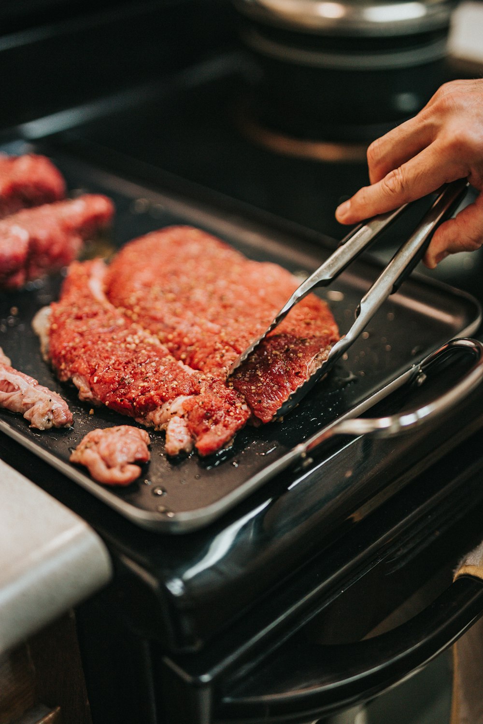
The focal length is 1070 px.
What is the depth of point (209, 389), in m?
0.730
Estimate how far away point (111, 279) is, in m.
0.871
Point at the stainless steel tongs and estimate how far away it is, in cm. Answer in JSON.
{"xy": [376, 289], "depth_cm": 71.3}
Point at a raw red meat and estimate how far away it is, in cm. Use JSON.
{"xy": [186, 337], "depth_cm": 78.9}
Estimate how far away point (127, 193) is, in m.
1.018
